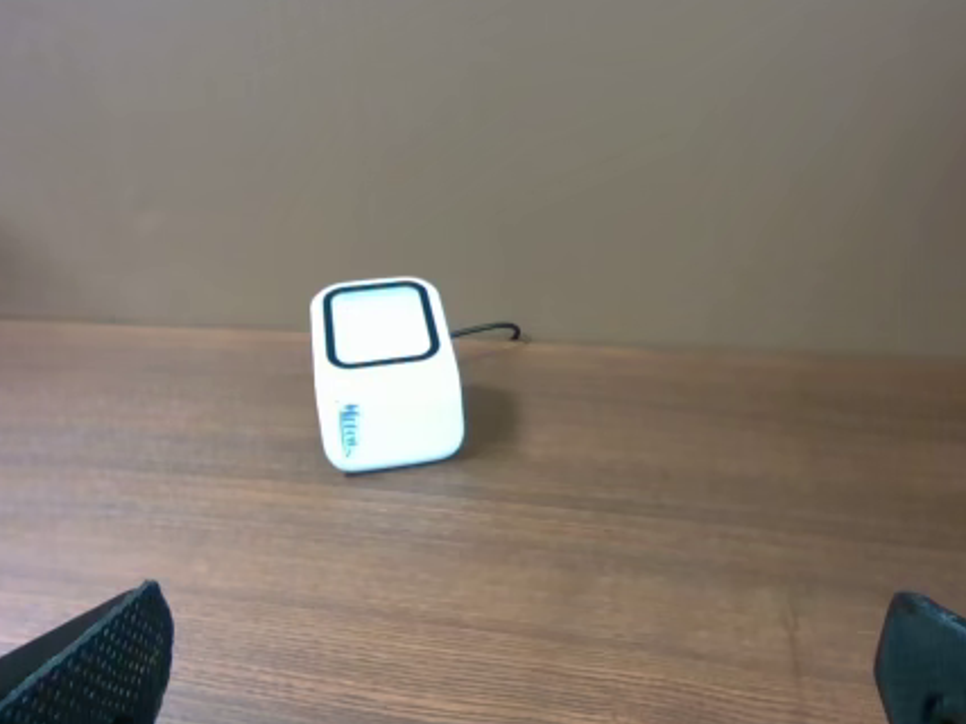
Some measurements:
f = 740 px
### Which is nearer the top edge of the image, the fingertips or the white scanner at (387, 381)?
The white scanner at (387, 381)

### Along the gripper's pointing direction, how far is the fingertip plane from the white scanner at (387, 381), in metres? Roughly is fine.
0.34 metres

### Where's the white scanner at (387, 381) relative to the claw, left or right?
Left

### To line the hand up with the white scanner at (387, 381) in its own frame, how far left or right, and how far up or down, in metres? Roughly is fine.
0.09 metres to the left, 0.13 metres down

